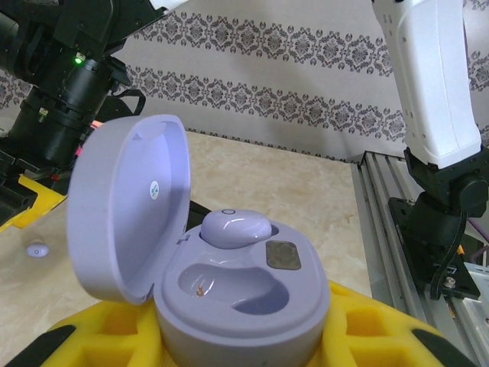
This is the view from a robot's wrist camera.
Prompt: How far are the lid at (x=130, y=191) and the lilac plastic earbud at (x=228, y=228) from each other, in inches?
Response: About 1.1 in.

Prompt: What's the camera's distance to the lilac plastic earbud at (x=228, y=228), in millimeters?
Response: About 84 mm.

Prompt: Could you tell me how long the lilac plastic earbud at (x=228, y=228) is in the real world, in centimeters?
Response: About 2.1 cm.

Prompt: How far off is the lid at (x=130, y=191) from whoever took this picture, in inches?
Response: About 3.0 in.

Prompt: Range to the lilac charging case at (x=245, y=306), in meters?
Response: About 0.068 m.

